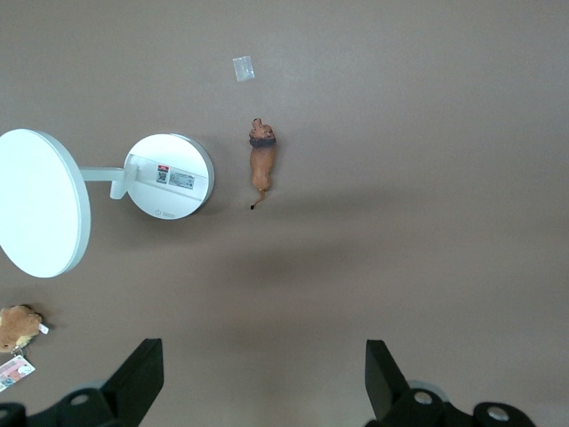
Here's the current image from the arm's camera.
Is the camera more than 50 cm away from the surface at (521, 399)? Yes.
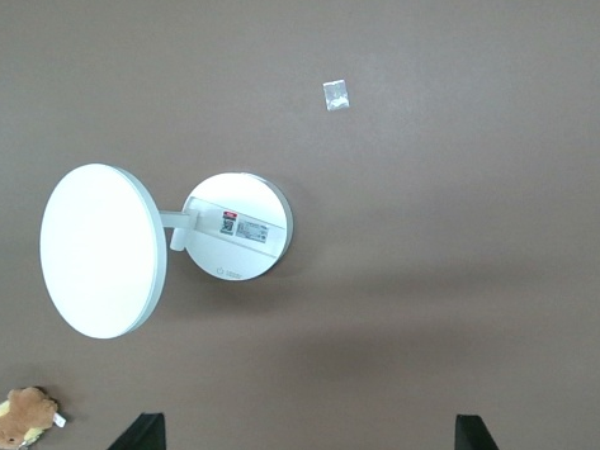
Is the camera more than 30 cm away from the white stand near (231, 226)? Yes.
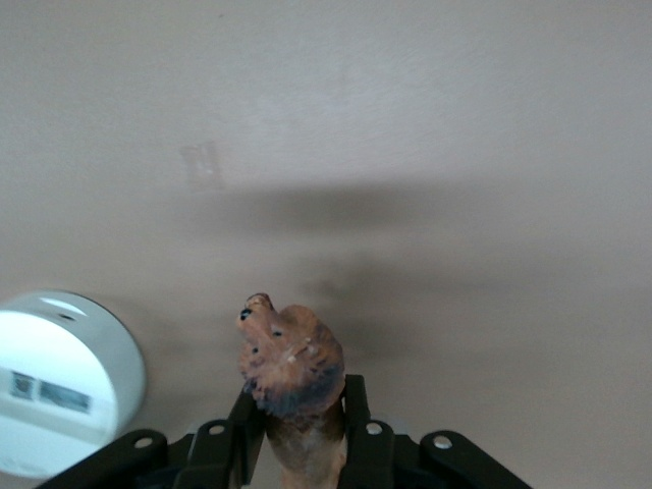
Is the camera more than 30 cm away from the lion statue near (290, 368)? No.
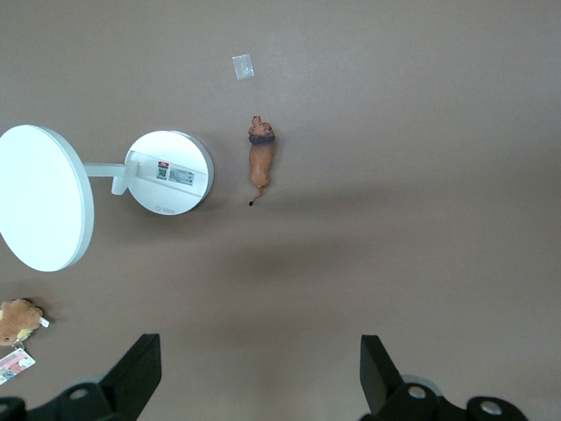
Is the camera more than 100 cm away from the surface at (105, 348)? No.
